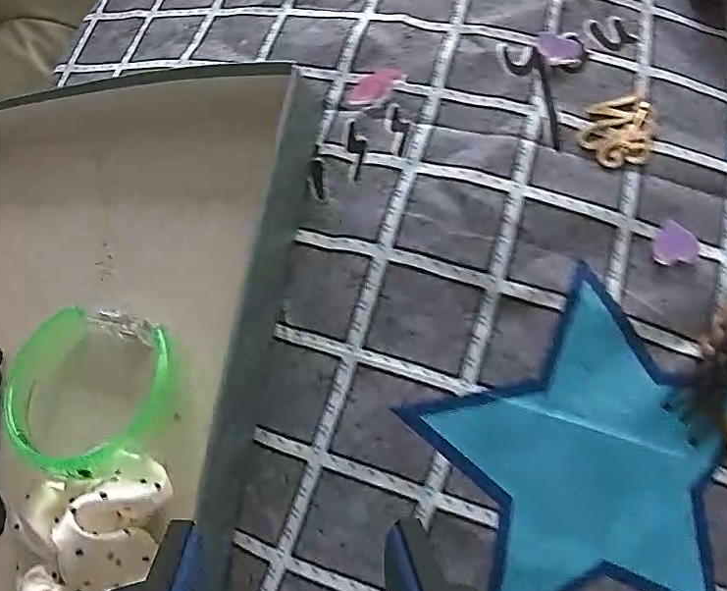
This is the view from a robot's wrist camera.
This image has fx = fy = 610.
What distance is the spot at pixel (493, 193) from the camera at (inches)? 8.9 in
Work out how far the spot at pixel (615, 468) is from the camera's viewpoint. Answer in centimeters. 18.8 cm
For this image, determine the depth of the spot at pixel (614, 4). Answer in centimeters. 24.5 cm
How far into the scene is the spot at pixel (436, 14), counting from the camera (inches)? 10.3 in
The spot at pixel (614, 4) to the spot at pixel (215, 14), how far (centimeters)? 20.1 cm
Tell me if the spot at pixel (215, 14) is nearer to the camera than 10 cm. no
